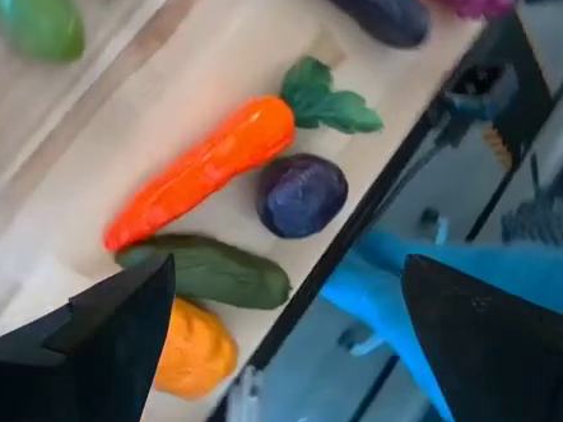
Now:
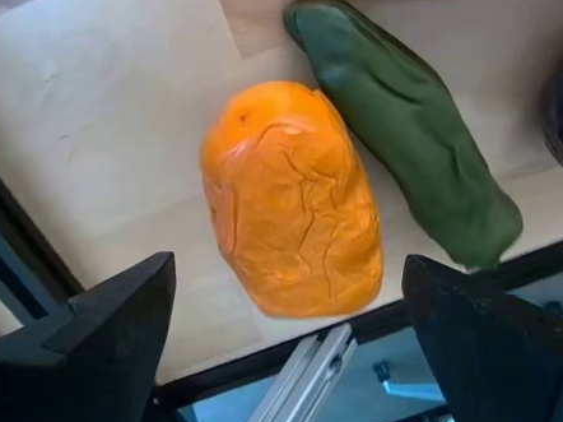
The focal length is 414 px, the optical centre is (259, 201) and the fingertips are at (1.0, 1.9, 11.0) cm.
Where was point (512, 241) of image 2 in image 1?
[289, 283]
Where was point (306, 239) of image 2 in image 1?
[186, 360]
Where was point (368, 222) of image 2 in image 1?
[209, 333]
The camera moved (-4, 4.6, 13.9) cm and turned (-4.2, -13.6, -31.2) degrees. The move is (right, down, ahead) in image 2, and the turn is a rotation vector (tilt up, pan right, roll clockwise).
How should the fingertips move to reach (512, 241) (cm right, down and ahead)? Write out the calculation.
Same point in image 1: (289, 283)
Lens distortion: small
Corrected for the turn = (289, 283) rotated by (4.2, 13.6, 31.2) degrees = (345, 286)
Disparity in x = 345 - 512 = -167 px
Pixels from centre = 345 - 259 = 86 px
Depth = (focal length * move right - pixels from centre * move ahead) / disparity = (414 * (-4) - 86 * 13.9) / (-167) = (-1656 - 1195.4) / (-167) = -2851.4 / (-167) = 17.1 cm
Right of the camera: about 10.6 cm
Down from the camera: about 1.7 cm
From the fingertips = (right, down, depth) - fingertips = (10.6, 1.7, 17.1) - (1.0, 1.9, 11.0) = (9.6, -0.2, 6.1) cm
Between the fingers? no
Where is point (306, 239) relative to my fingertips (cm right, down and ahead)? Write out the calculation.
Same point in image 1: (186, 360)
Lens distortion: small
Corrected for the turn = (186, 360) rotated by (4.2, 13.6, 31.2) degrees = (221, 291)
Disparity in x = 221 - 306 = -85 px
Pixels from centre = 221 - 259 = -38 px
Depth = (focal length * move right - pixels from centre * move ahead) / disparity = (414 * (-4) - (-38) * 13.9) / (-85) = (-1656 - (-528.2)) / (-85) = -1127.8 / (-85) = 13.3 cm
Right of the camera = (x - centre x) * depth / focal length = (306 - 259) * 13.3 / 414 = 1.5 cm
Down from the camera = (y - centre y) * depth / focal length = (239 - 201) * 13.3 / 414 = 1.2 cm
From the fingertips = (right, down, depth) - fingertips = (1.5, 1.2, 13.3) - (1.0, 1.9, 11.0) = (0.5, -0.7, 2.3) cm
Between the fingers? no
